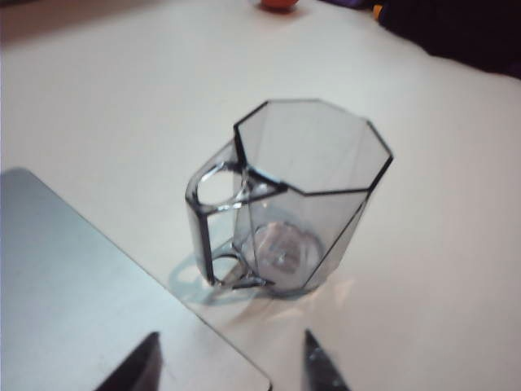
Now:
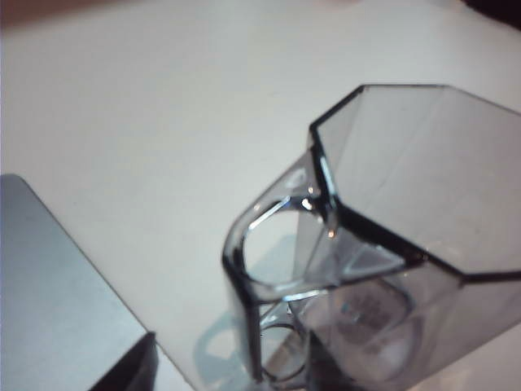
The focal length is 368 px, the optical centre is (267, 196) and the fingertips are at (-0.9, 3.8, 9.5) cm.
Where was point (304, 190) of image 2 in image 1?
[230, 158]
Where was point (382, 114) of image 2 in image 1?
[281, 117]
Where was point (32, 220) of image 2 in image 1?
[44, 201]
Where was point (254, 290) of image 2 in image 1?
[203, 209]
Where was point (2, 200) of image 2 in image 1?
[14, 188]
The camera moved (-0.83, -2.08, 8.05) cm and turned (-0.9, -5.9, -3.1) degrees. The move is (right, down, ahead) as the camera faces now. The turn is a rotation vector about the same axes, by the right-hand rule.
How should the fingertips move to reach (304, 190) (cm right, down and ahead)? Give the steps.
Match in image 1: (230, 158)
Lens distortion: small
Corrected for the turn = (230, 158) rotated by (0.9, 5.9, 3.1) degrees = (270, 151)
Parallax in y = 151 - 190 = -39 px
Pixels from centre = 151 - 196 = -45 px
Depth = (focal length × move down - pixels from centre × move ahead) / parallax = (368 × (-2.08) - (-45) × 8.05) / (-39) = (-765.44 - (-362.25)) / (-39) = -403.19 / (-39) = 10.3 cm
Right of the camera = (x - centre x) × depth / focal length = (304 - 267) × 10.3 / 368 = 1.0 cm
Down from the camera = (y - centre y) × depth / focal length = (190 - 196) × 10.3 / 368 = -0.2 cm
Offset = (right, down, depth) - fingertips = (1.0, -0.2, 10.3) - (-0.9, 3.8, 9.5) = (1.9, -4.0, 0.8) cm
Would closing now pinch that exact spot? no
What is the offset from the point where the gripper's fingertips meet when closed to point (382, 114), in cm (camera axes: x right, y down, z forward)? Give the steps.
Match in image 1: (281, 117)
Lens distortion: small
Corrected for the turn = (281, 117) rotated by (0.9, 5.9, 3.1) degrees = (324, 112)
Parallax in x = 324 - 382 = -58 px
Pixels from centre = 324 - 267 = 57 px
Depth = (focal length × move right - pixels from centre × move ahead) / parallax = (368 × (-0.83) - 57 × 8.05) / (-58) = (-305.44 - 458.85) / (-58) = -764.29 / (-58) = 13.2 cm
Right of the camera = (x - centre x) × depth / focal length = (382 - 267) × 13.2 / 368 = 4.1 cm
Down from the camera = (y - centre y) × depth / focal length = (114 - 196) × 13.2 / 368 = -2.9 cm
Offset = (right, down, depth) - fingertips = (4.1, -2.9, 13.2) - (-0.9, 3.8, 9.5) = (5.0, -6.7, 3.7) cm
Would closing now pinch that exact spot? no
